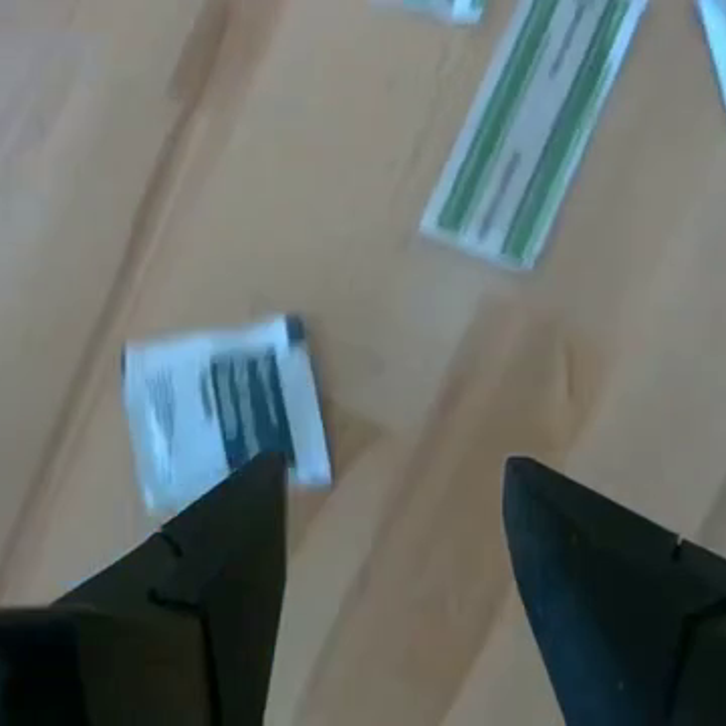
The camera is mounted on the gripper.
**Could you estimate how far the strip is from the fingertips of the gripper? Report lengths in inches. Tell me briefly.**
About 5.1 in.

